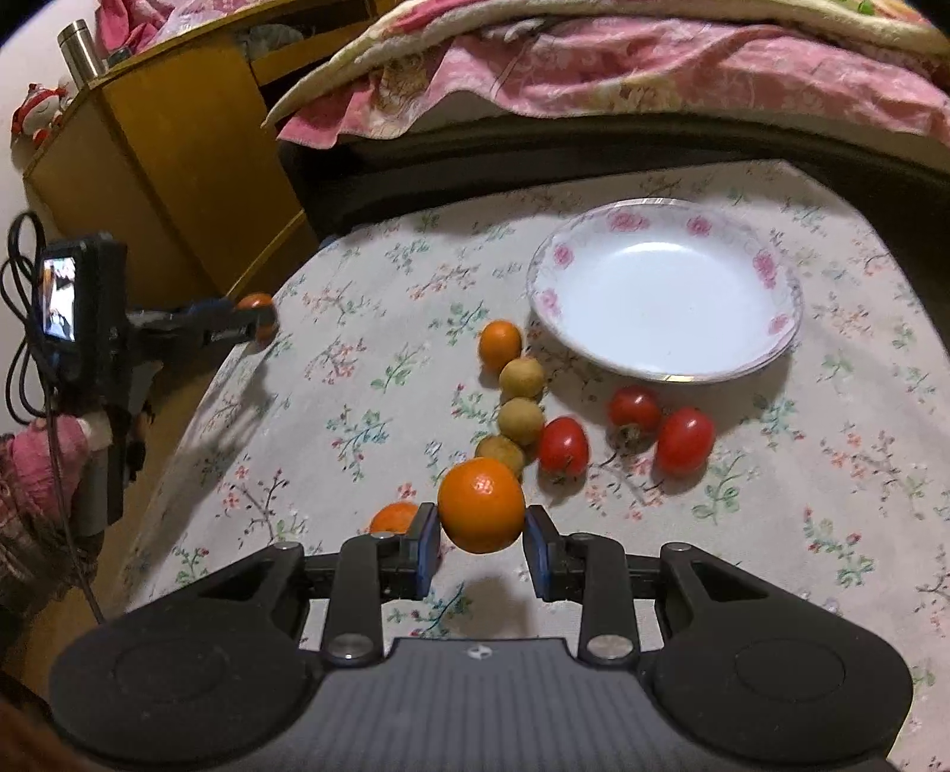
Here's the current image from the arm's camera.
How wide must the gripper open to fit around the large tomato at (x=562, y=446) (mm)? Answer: Around 25 mm.
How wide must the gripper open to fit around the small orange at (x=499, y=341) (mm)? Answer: Around 29 mm.
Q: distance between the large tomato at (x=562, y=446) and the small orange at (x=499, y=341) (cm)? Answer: Around 8.1 cm.
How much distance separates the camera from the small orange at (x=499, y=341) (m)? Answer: Around 0.264 m.
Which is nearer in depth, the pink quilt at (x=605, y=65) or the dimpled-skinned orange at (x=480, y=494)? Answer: The dimpled-skinned orange.
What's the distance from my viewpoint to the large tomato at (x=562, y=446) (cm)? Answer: Around 21.7 cm.
